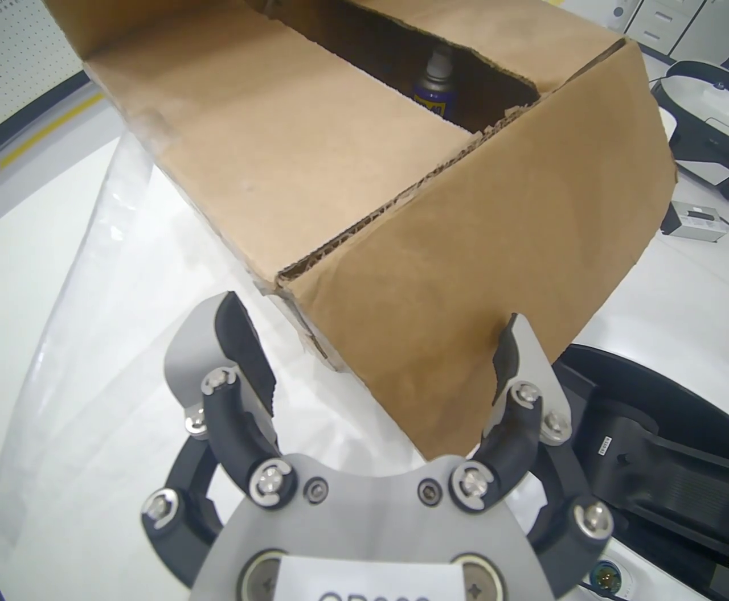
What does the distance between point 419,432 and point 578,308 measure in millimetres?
121

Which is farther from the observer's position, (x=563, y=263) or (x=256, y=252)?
(x=563, y=263)

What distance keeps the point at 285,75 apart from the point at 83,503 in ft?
1.116

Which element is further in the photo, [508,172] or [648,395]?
[648,395]

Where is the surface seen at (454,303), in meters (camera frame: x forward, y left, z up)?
(0.116, -0.036, -0.001)

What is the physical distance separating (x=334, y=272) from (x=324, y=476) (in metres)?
0.058

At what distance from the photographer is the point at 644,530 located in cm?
40.8

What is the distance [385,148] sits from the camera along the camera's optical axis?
112mm

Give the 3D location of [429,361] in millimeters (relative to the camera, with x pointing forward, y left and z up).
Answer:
(114, -25, -26)

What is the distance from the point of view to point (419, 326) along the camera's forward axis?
0.358 ft

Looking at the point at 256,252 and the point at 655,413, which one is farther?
the point at 655,413

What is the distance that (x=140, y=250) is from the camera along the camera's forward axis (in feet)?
0.924

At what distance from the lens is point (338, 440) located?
21.2 cm

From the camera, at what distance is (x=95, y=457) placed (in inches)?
8.12

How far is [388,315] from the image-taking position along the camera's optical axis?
103 mm

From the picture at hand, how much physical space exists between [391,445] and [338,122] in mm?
216

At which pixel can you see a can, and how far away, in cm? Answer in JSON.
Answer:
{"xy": [435, 85], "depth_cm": 25.0}

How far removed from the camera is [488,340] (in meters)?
0.125
